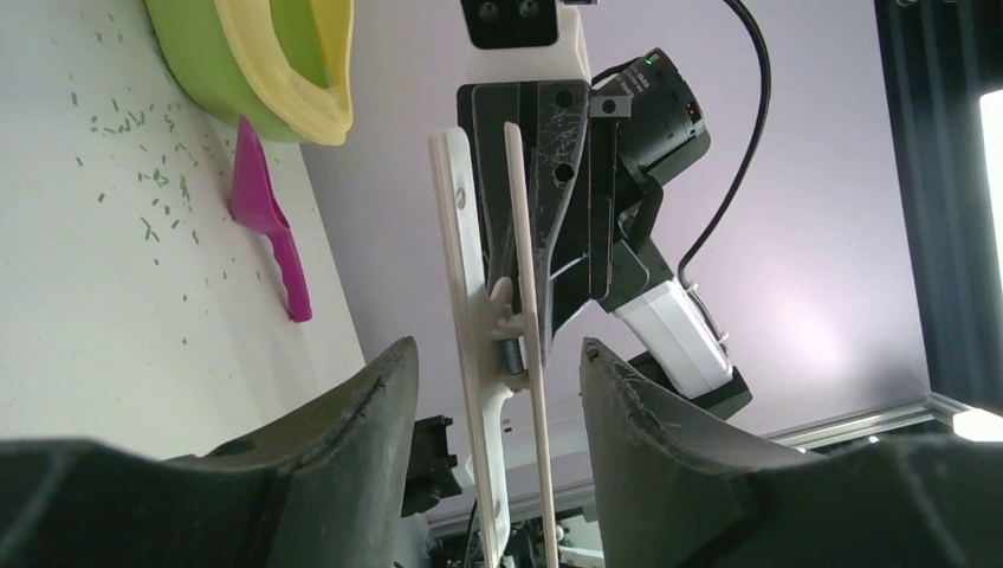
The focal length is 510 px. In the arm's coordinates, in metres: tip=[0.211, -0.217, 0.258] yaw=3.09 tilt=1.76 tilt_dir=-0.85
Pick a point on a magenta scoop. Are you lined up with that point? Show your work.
Magenta scoop: pixel (256, 210)
Spot straight below the gripper: left of the picture
Error right in the picture: about -0.129 m (measured in the arm's xy plane; from this camera angle, the point appears right of the landing spot)
Error up in the picture: about 0.364 m
Picture right, in the arm's axes = (cos(yaw), sin(yaw)) = (cos(3.09), sin(3.09)) = (-0.999, 0.052)
Picture up, in the arm's axes = (-sin(yaw), cos(yaw)) = (-0.052, -0.999)
Move = error right * picture right + error up * picture up = -0.129 * (-0.999, 0.052) + 0.364 * (-0.052, -0.999) = (0.110, -0.370) m
Target = tip + move = (0.211, -0.217) + (0.110, -0.370) = (0.321, -0.587) m
Distance to move = sqrt(0.110^2 + (-0.370)^2) = 0.386 m
Lined up (within 0.02 m)? 0.386 >= 0.02, so no
